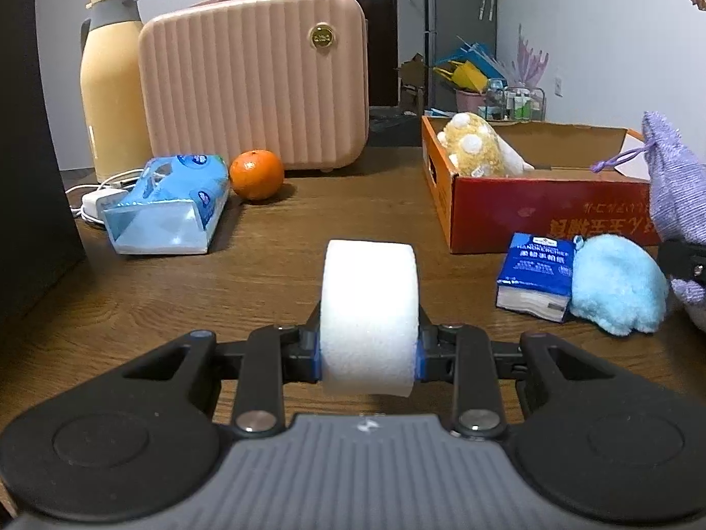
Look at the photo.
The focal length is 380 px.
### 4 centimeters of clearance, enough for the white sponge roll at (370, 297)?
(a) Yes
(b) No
a

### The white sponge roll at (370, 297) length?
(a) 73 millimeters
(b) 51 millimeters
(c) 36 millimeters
b

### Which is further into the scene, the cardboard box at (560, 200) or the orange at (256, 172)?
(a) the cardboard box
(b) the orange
b

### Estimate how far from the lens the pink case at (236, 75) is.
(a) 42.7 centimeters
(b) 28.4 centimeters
a

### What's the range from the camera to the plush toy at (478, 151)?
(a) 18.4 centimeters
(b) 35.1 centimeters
b

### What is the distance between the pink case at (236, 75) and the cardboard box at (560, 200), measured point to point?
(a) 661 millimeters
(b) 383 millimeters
b

